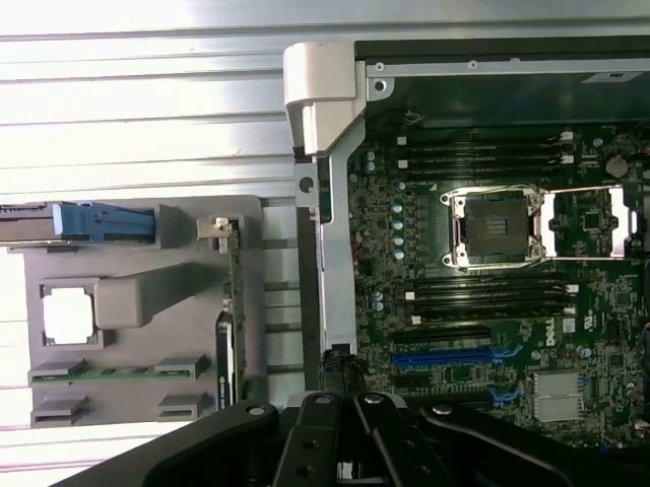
The spot at [587, 122] — depth?
Answer: Close to 359 mm.
How far away from the viewer does the spot at [621, 160] sit?
Answer: Somewhere near 361 mm.
For this image, determine the depth of the spot at [543, 211].
Answer: It's 356 mm away.
How far off is the spot at [38, 143] from whoever took this picture?
Answer: I'd estimate 370 mm.
What is the distance between the camera and the spot at [181, 27]?
Answer: Maybe 368 mm.
